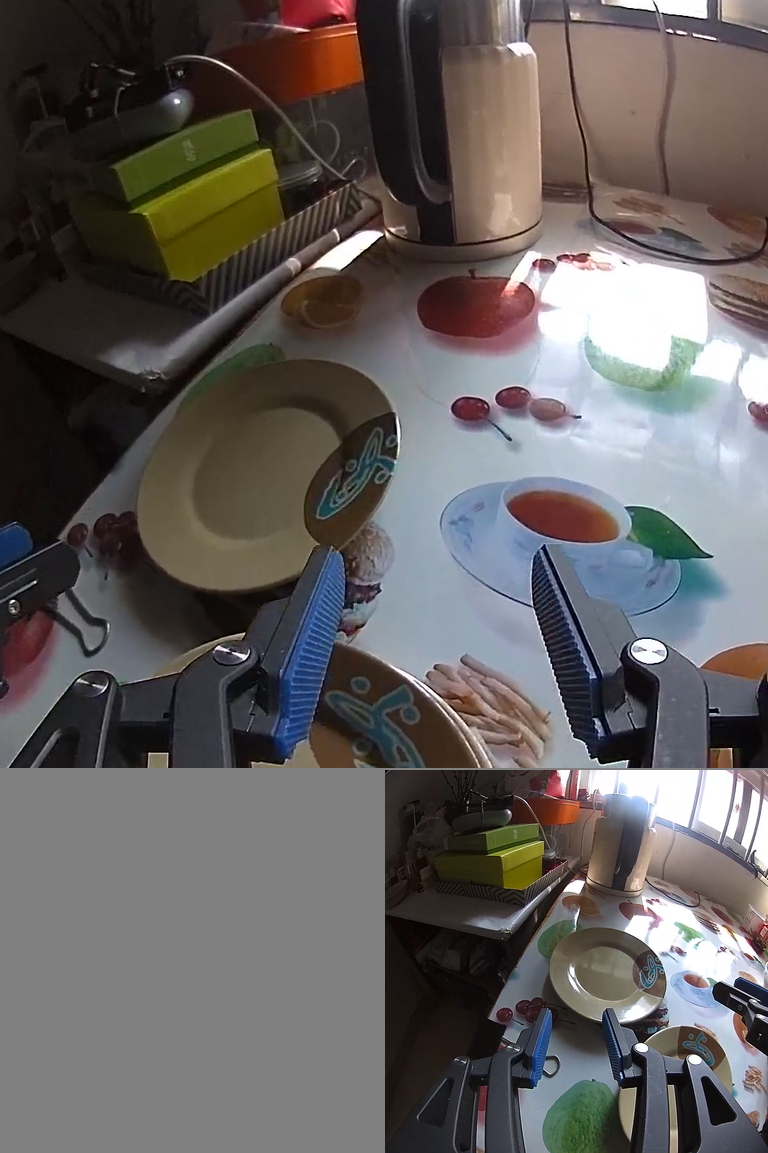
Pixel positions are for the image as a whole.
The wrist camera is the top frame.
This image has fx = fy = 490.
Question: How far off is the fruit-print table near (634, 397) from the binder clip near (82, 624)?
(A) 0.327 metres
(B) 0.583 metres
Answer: (A)

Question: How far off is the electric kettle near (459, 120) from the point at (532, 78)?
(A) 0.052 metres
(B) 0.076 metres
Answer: (B)

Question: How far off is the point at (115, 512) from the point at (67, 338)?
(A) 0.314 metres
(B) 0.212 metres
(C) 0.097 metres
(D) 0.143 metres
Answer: (A)

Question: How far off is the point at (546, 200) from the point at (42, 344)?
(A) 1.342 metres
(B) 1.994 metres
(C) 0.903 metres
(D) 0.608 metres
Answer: (D)

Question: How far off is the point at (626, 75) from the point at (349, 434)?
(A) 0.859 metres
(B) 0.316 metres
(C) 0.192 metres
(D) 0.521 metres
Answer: (D)

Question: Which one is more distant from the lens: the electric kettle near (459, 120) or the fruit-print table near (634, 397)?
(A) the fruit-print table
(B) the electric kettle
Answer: (B)

